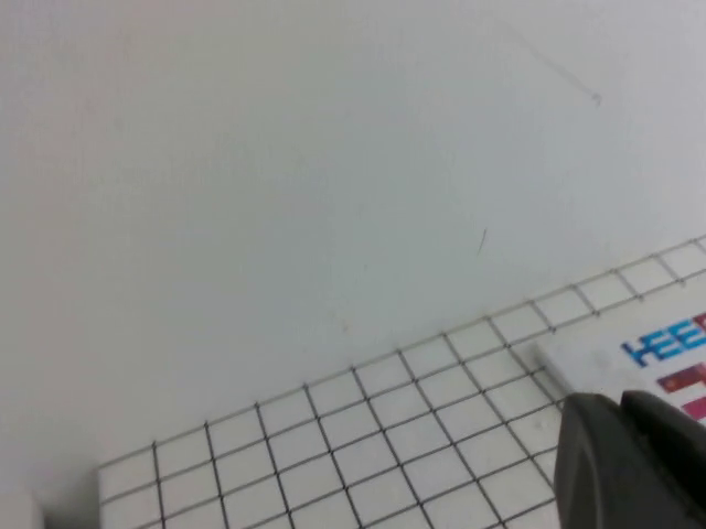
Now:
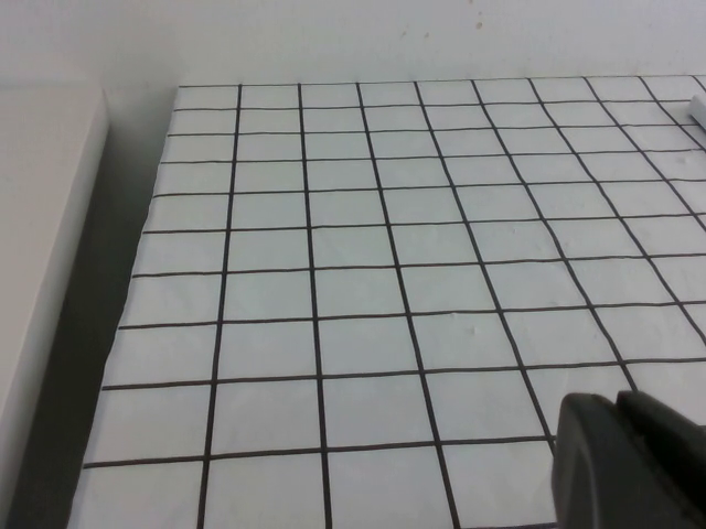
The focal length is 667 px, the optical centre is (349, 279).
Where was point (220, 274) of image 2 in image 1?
out of view
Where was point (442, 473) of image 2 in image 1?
out of view
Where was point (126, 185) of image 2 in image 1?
out of view
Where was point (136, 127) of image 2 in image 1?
[69, 504]
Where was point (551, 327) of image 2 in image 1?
out of view
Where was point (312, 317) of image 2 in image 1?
out of view
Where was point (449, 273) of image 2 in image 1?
out of view
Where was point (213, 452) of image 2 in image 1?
out of view
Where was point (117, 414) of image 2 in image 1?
out of view
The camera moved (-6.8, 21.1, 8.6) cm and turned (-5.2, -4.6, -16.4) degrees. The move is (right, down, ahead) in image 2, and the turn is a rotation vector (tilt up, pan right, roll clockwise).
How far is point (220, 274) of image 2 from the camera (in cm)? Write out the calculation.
Same point in image 1: out of view, so can't triangulate
Estimated depth ≈ 37.8 cm
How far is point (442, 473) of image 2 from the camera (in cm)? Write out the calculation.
Same point in image 1: out of view, so can't triangulate
Estimated depth ≈ 28.6 cm
